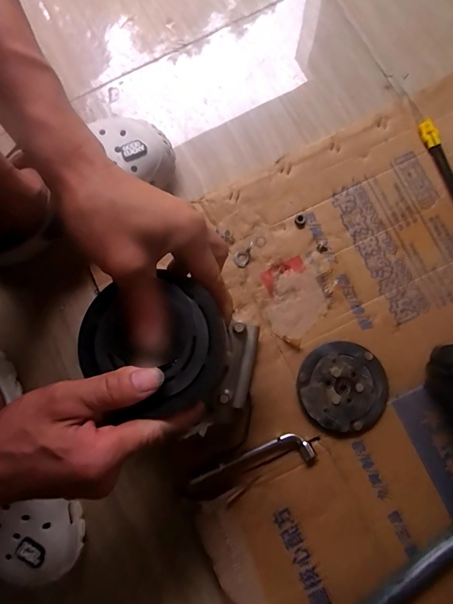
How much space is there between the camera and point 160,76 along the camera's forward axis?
1.736 ft

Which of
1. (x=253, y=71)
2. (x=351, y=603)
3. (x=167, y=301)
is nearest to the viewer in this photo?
(x=167, y=301)

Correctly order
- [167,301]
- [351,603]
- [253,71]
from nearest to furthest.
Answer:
[167,301], [351,603], [253,71]

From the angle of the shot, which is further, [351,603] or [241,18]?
[241,18]

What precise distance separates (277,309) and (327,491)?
0.696 ft

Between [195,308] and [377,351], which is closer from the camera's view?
[195,308]

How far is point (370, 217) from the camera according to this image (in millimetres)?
473

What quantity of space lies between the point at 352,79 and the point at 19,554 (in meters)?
0.69

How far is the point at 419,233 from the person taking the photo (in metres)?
0.47

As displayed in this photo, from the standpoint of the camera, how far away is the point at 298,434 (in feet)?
1.41

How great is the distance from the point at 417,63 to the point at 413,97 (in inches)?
2.46

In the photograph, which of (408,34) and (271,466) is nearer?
(271,466)

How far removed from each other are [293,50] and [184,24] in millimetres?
159

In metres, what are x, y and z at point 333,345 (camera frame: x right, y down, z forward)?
(0.125, 0.050, 0.443)

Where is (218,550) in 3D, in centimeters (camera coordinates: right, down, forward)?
(-0.9, 26.4, 40.3)

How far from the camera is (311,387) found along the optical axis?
0.43 metres

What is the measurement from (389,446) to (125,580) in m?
0.34

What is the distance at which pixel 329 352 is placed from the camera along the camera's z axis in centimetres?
44.0

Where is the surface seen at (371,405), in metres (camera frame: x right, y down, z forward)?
(0.165, 0.117, 0.432)

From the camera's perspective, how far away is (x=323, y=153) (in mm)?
484

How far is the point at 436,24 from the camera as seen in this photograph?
522 millimetres

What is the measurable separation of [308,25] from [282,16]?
3.9 cm

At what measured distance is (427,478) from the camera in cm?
42.6
